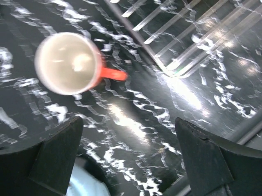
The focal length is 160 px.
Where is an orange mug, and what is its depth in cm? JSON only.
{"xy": [67, 63], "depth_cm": 28.5}
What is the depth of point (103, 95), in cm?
31.9
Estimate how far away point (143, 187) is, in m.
0.35
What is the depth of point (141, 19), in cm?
29.7
